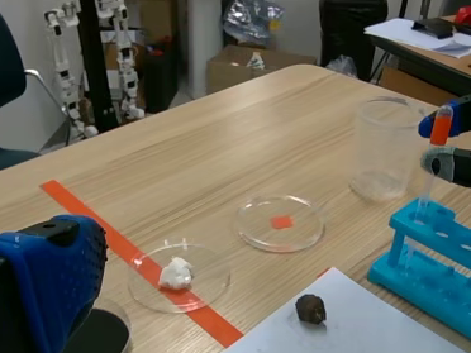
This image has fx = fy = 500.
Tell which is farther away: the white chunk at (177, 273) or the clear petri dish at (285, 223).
clear petri dish
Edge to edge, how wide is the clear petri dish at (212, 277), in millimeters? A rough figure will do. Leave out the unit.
90
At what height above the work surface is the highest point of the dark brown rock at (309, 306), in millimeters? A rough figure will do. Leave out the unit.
18
